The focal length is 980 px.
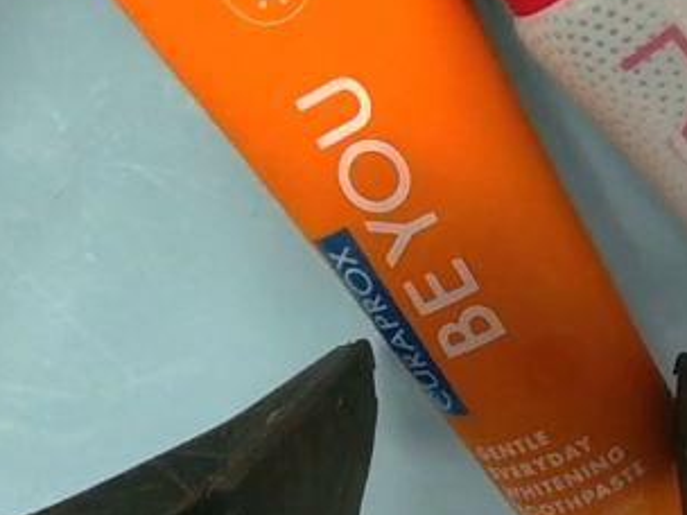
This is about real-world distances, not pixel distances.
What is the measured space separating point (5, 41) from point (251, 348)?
58mm

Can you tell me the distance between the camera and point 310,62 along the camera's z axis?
124 mm

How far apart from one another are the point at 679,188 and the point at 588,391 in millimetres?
32

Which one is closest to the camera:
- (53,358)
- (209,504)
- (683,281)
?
(209,504)

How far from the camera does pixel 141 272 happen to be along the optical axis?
6.46 inches

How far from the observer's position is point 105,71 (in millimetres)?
151

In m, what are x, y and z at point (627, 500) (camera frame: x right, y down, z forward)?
(0.042, 0.037, 0.142)

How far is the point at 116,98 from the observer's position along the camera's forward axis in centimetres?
15.3

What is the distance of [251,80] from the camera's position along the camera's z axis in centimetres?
12.7

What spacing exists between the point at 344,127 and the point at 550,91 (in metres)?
0.035

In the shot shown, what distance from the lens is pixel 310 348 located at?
0.166 m

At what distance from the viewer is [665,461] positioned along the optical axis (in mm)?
141

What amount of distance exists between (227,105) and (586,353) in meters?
0.058

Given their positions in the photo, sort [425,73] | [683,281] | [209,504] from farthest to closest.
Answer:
[683,281], [425,73], [209,504]

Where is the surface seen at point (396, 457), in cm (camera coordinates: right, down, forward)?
(1.0, 3.5, 17.2)

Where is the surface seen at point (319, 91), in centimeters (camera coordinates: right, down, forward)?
(-0.2, -2.1, 12.5)

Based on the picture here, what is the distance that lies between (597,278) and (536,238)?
0.012m

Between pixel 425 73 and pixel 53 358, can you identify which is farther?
pixel 53 358

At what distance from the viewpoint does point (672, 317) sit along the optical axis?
15.4cm

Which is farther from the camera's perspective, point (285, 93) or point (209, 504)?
point (285, 93)

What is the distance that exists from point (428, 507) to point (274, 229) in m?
0.058

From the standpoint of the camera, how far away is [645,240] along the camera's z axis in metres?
0.149
